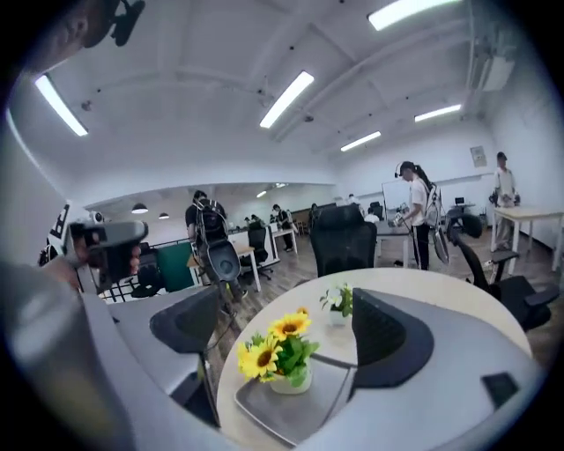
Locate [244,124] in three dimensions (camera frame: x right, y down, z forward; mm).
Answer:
(-1025, -2652, 2980)

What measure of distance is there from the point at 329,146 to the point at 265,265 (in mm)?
4593

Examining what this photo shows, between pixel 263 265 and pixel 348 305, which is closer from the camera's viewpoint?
pixel 348 305

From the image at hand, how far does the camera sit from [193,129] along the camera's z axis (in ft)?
8.246

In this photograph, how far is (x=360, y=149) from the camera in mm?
4347

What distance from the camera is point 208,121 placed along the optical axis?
2.522 meters

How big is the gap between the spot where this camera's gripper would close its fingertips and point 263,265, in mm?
3593

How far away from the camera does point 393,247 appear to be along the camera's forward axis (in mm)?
2845

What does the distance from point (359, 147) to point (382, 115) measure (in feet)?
5.684

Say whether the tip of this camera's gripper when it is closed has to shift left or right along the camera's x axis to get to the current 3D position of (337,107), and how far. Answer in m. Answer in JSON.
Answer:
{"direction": "right", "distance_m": 1.368}

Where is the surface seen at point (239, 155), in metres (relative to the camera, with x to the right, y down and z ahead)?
(-1.164, -1.828, 3.209)

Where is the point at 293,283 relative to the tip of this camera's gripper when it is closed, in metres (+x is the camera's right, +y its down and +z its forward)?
(0.195, 1.063, 2.271)

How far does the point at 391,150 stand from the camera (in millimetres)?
3457

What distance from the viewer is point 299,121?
302.3cm

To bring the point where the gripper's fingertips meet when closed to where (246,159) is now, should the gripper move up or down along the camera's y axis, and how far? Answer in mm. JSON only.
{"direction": "up", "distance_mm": 1793}

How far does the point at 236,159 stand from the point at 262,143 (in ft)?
3.461

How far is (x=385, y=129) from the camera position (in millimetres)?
3171

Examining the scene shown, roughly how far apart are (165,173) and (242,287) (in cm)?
294.4

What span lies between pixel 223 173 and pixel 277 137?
200.2cm

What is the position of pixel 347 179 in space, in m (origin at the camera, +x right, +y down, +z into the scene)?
(2.731, -1.901, 5.141)

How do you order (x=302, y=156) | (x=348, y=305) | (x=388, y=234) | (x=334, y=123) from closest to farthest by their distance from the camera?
(x=348, y=305) < (x=388, y=234) < (x=334, y=123) < (x=302, y=156)

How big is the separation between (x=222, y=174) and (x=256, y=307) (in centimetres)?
292.5

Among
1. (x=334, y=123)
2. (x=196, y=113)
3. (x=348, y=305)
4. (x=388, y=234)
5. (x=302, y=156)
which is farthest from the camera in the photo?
(x=302, y=156)

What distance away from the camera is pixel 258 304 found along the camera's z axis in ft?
5.999

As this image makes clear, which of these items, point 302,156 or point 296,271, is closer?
point 296,271

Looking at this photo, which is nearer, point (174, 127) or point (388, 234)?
point (388, 234)

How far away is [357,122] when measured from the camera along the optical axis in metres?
3.092
